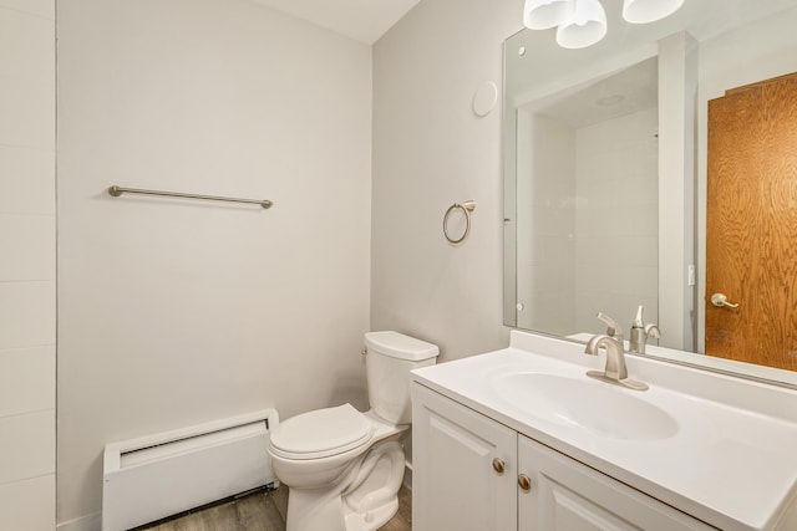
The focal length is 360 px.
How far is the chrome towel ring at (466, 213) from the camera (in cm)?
154.0
